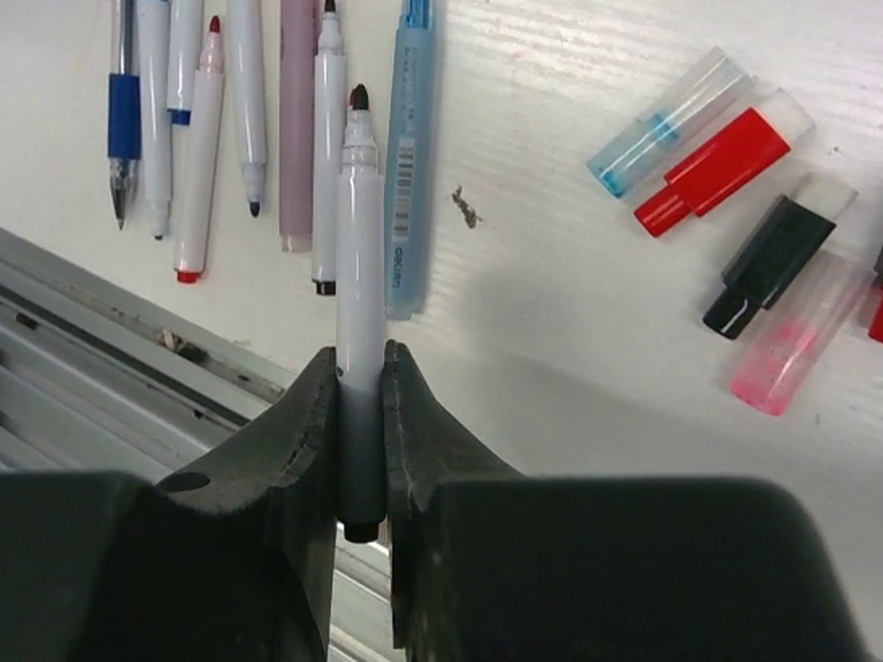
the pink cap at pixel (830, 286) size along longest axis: 4 cm.
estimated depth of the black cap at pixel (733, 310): 14 cm.
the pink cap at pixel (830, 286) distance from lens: 14 cm.
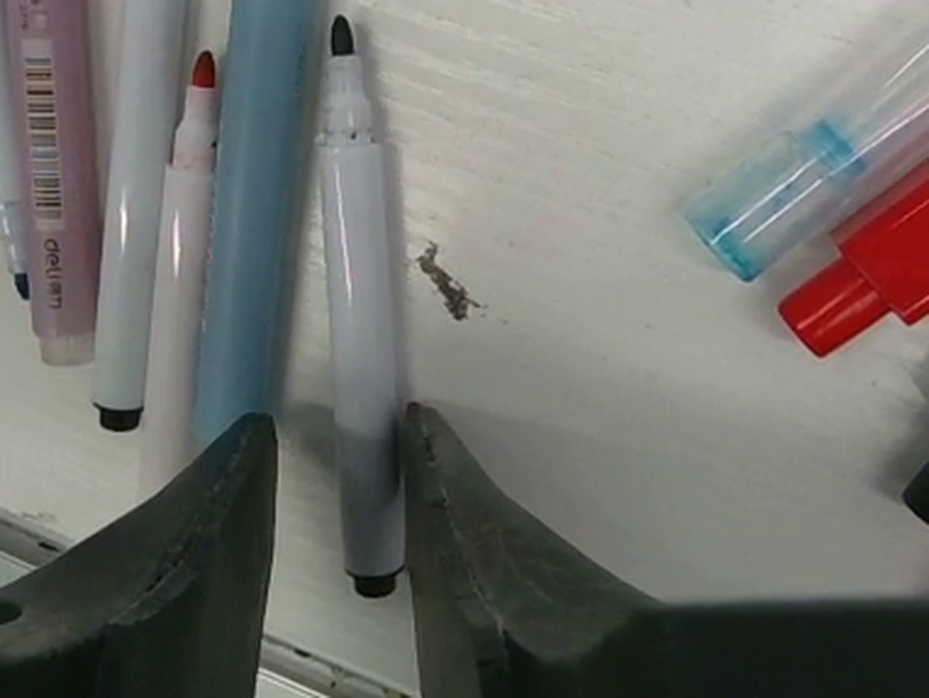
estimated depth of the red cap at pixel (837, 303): 12 cm.
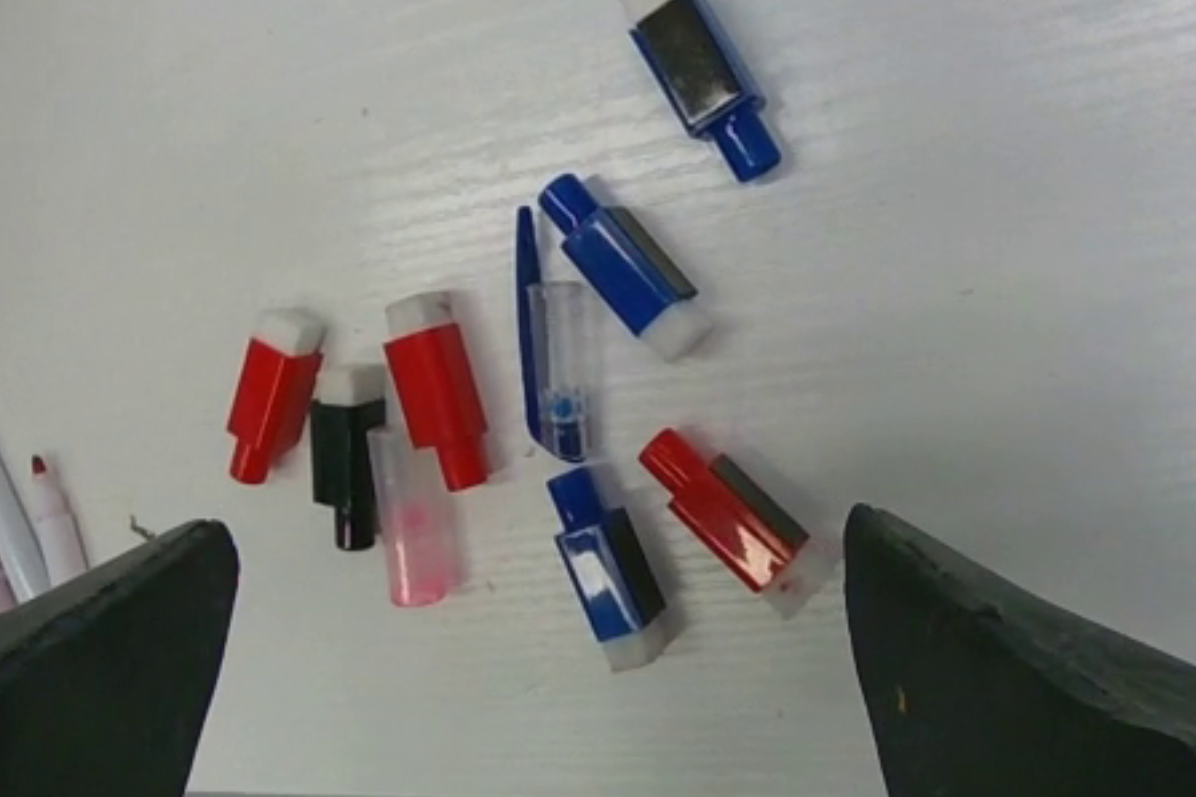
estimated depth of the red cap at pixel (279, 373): 23 cm.
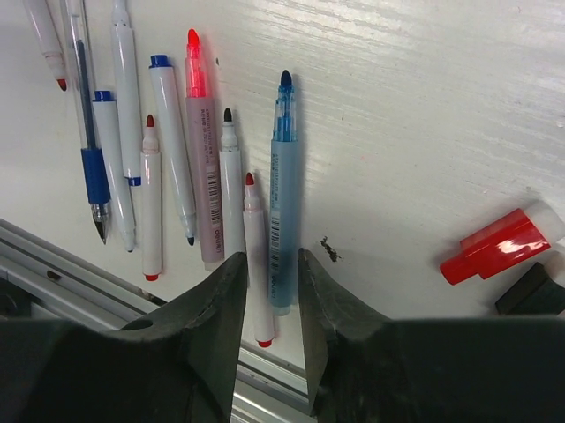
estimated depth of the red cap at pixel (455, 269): 13 cm.
